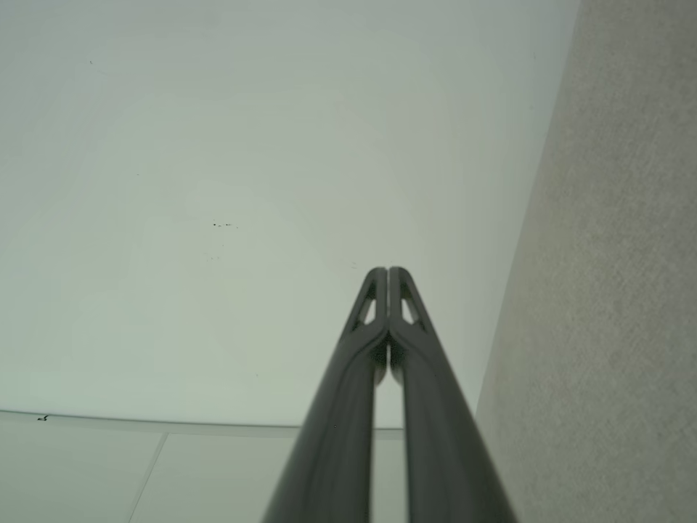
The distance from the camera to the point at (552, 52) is 0.455 metres.
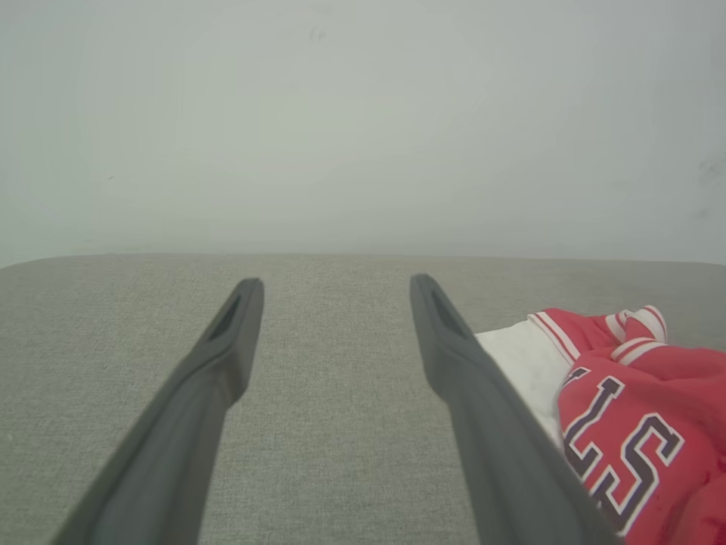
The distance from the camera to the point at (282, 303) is 0.365 metres.
